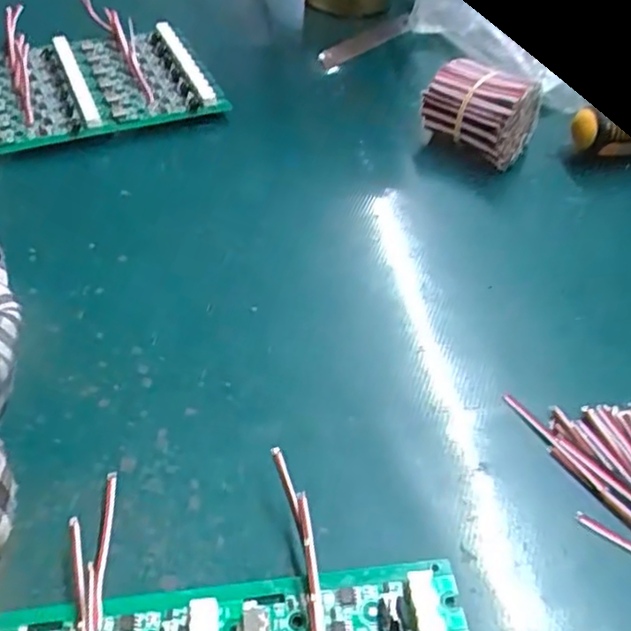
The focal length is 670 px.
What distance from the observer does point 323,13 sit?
463 millimetres

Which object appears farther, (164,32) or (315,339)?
(164,32)

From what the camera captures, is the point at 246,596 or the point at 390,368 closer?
the point at 246,596

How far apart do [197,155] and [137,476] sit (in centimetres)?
18.8

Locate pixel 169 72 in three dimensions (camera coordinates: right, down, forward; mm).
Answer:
(-83, -139, 384)

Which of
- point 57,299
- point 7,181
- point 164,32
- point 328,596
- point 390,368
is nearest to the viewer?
point 328,596

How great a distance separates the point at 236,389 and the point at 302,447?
0.04m

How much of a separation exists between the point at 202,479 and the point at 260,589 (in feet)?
0.14

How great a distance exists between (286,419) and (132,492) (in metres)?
0.06

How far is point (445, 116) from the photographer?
0.35m

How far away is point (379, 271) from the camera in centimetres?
29.1

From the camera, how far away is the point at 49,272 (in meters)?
0.29

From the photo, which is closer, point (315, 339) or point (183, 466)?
point (183, 466)

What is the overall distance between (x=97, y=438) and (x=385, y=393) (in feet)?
0.34

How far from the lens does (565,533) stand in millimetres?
216

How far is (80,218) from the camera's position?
320mm

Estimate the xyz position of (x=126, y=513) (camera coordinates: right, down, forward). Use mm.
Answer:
(-61, 64, 218)

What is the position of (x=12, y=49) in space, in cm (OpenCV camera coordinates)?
(-17.5, -15.4, 38.9)

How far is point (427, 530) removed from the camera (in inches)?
8.48

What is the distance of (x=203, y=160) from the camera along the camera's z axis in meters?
0.35

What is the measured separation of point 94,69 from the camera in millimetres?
391

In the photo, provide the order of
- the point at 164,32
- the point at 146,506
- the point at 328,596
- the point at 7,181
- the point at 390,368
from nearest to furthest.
the point at 328,596, the point at 146,506, the point at 390,368, the point at 7,181, the point at 164,32

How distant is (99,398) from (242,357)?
55 millimetres
